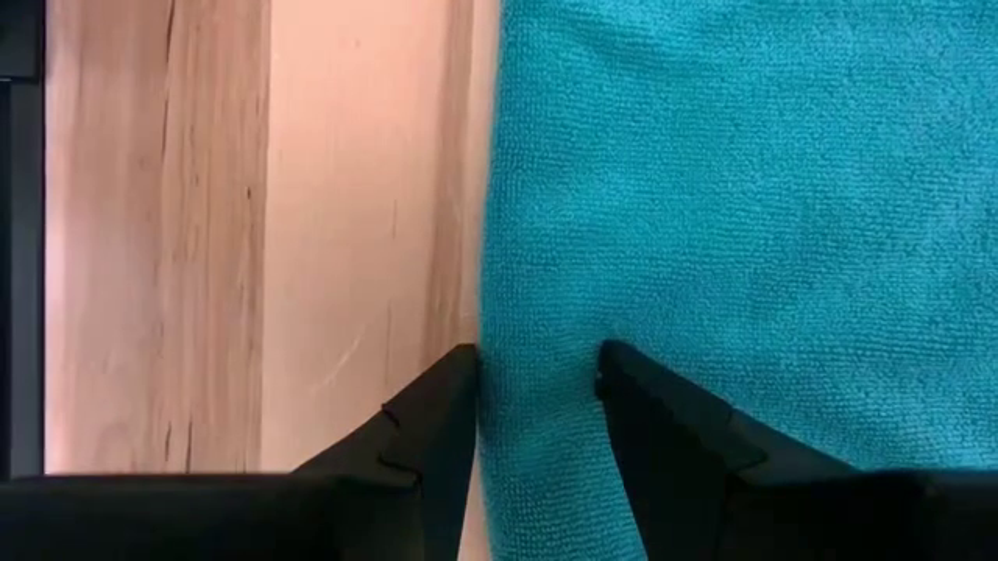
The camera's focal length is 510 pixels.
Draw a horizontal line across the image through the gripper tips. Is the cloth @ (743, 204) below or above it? Above.
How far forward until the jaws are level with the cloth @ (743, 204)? 6 mm.
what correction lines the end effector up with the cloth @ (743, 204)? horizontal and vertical Right: 40 mm, up: 34 mm.
